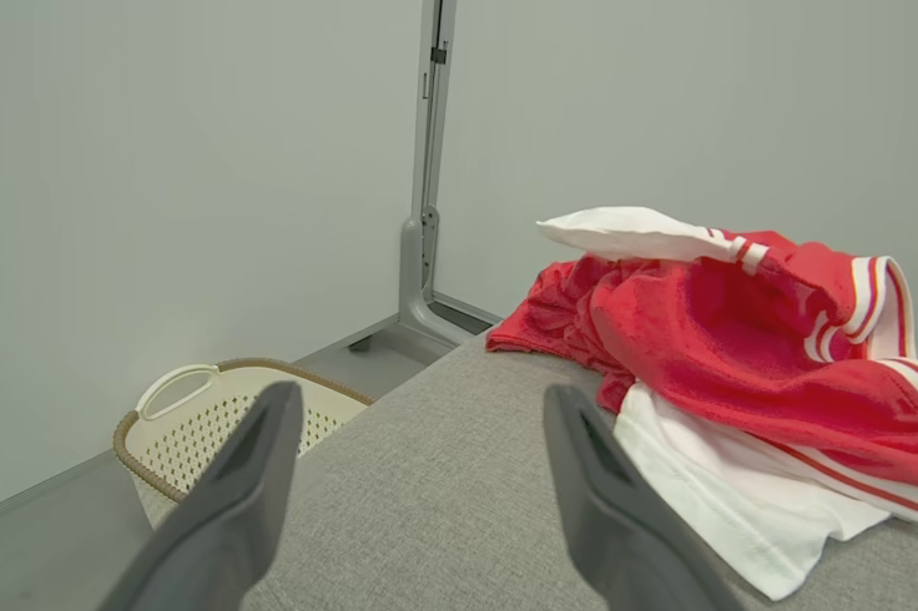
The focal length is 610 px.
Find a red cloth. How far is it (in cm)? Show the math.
Location: (767, 342)
Endpoints: (719, 422), (786, 239)
Apparent size = √((786 - 719)² + (422 - 239)²) = 195 px
Real size ≈ 9.5 cm
Distance = focal length · real size / apparent size = 610 · 9.5 / 195 = 29.7 cm
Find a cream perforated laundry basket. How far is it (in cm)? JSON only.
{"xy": [169, 442], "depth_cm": 72.1}
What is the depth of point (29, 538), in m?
0.69
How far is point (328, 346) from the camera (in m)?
0.95
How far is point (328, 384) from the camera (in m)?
0.76
